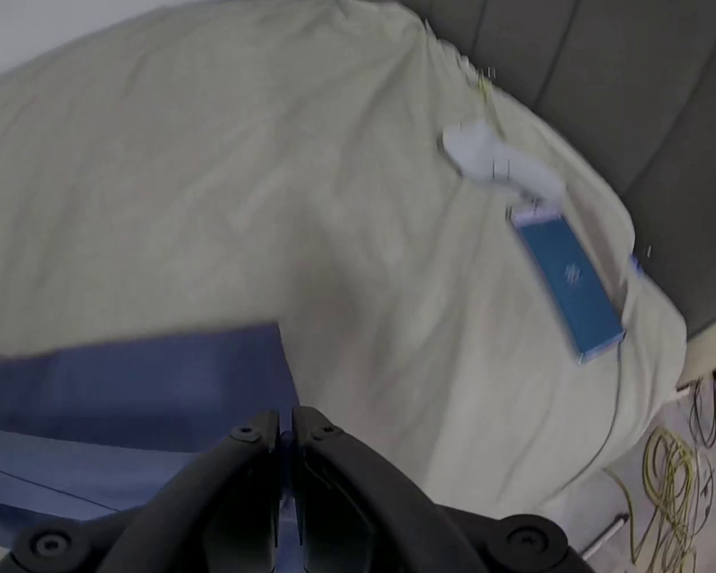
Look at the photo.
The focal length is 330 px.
Of the point at 243,61 and the point at 378,394, the one with the larger depth is the point at 243,61.
The depth at the point at 85,127 is 11 inches.
Out of the point at 476,20 and the point at 191,156, the one further from the camera is the point at 476,20.
As far as I can tell, the point at 249,139 is 11 inches from the camera.
The camera is separated from the point at 87,62 by 15 inches.
A string stretched from the point at 87,62 to the point at 378,394 would measure 30 inches.
